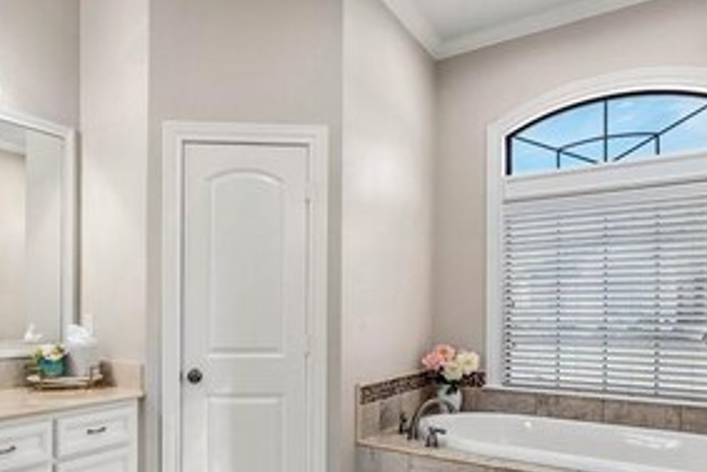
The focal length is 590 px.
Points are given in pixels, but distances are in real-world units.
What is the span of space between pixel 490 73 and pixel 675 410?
220 cm

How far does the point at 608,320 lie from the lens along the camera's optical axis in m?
3.82

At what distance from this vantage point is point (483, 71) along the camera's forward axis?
166 inches

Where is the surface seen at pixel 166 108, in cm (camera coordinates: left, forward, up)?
(90, 273, 59)

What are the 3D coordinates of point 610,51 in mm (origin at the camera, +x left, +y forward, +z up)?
(-1315, 3947, 980)

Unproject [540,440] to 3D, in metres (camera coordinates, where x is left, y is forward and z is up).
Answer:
(-1.02, 3.72, -1.22)

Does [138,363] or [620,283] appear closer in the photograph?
[138,363]

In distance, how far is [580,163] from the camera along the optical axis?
3.96 metres

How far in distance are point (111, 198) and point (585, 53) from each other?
9.30 feet

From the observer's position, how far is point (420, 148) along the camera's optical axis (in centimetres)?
401

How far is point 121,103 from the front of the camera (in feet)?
9.11

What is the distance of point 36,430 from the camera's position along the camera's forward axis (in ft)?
6.39

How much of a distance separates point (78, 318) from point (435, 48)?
287cm

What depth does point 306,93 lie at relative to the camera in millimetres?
2985

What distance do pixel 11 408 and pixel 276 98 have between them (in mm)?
1854

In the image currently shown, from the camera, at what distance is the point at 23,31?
8.69ft

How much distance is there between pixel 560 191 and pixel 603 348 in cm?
94

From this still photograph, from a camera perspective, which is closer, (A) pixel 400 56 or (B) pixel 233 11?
(B) pixel 233 11

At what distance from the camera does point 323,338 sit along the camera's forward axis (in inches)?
113

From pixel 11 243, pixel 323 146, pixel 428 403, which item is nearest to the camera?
pixel 11 243

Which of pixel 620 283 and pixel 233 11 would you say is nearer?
pixel 233 11

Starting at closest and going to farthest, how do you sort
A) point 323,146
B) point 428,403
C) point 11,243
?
point 11,243 → point 323,146 → point 428,403

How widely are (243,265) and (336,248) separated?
46cm
